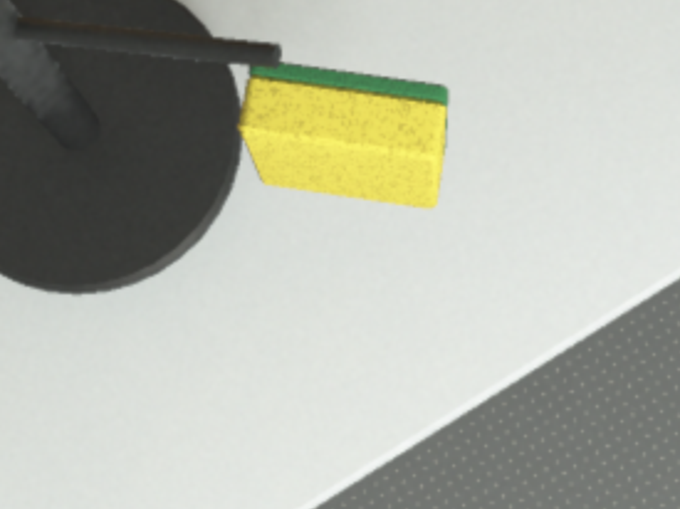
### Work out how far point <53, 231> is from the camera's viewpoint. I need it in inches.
The camera is 39.1 inches from point <53, 231>.

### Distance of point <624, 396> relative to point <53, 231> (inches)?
About 27.8 inches.

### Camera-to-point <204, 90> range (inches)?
About 39.4 inches from the camera.

